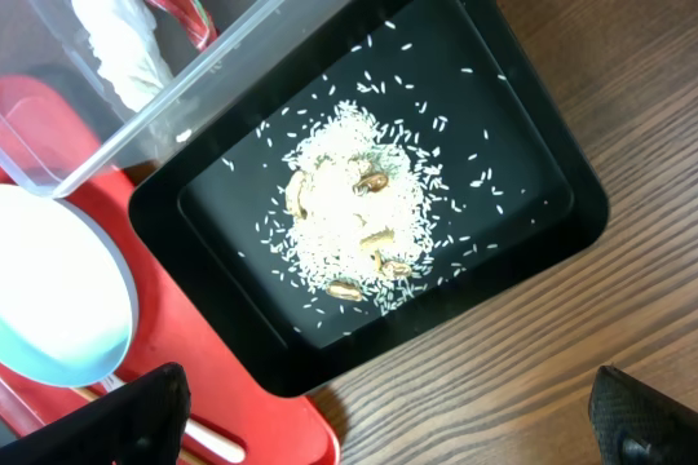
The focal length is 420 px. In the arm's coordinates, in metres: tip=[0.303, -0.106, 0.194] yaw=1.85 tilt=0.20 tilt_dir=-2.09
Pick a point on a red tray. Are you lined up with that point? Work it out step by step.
Red tray: at (279, 426)
Going straight down, the gripper lands at: (431, 200)
Offset right in the image ≈ -0.126 m
Offset up in the image ≈ -0.212 m
Image right, in the arm's axes = (cos(yaw), sin(yaw)) = (cos(1.85), sin(1.85)) = (-0.276, 0.961)
Image up, in the arm's axes = (-sin(yaw), cos(yaw)) = (-0.961, -0.276)
Move = offset right × image right + offset up × image up = -0.126 × (-0.276, 0.961) + (-0.212) × (-0.961, -0.276) = (0.239, -0.063) m
New position = tip + move = (0.303, -0.106) + (0.239, -0.063) = (0.542, -0.169) m
Length of the move = √(0.239² + (-0.063)²) = 0.247 m
Lined up (within 0.02 m)? 0.247 ≥ 0.02, so no
